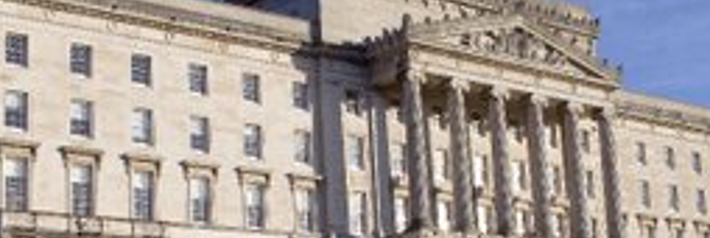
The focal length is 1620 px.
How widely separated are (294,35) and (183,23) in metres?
6.68

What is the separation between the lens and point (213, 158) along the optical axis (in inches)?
2884

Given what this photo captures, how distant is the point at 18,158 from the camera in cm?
6663

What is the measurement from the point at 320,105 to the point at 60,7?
14.8 meters

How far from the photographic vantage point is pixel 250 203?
7430 centimetres

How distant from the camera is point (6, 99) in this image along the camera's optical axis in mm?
67060

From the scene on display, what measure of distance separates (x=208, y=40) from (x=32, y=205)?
12910mm

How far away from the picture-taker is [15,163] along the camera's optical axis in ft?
219

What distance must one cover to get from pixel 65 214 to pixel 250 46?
1393 cm

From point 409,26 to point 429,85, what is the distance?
3622 millimetres

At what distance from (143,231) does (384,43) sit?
17.1 metres

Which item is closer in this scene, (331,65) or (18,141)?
(18,141)

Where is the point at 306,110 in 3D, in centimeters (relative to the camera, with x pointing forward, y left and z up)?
(7792, 236, 40)

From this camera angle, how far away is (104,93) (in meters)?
70.1

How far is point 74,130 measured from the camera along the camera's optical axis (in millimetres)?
68830

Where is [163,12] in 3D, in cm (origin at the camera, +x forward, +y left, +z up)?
(7310, 868, 481)

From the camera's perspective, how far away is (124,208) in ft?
227

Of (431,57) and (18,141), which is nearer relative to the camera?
(18,141)

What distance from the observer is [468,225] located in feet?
257

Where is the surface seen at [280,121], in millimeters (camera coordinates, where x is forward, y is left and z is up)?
(76558, 3503, -133)
